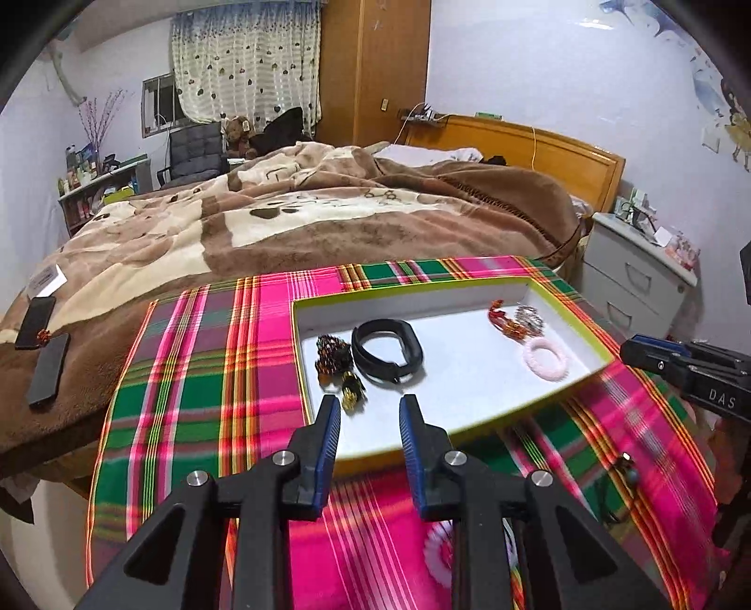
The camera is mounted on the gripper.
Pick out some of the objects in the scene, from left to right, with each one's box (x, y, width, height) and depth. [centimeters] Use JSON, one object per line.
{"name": "brown patterned blanket", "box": [0, 143, 579, 335], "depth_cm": 70.0}
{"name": "white shallow box", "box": [293, 277, 320, 198], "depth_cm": 23.1}
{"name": "gold black hair clip", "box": [342, 371, 23, 42], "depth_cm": 20.4}
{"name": "black wristband", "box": [351, 319, 72, 65], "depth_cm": 21.8}
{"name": "white spiral hair tie", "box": [423, 521, 29, 68], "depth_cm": 13.1}
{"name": "red beaded bracelet", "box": [488, 300, 41, 41], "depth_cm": 26.9}
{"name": "silver bracelet", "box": [515, 305, 29, 32], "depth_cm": 29.3}
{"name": "pink hair tie", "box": [523, 337, 45, 44], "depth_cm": 23.5}

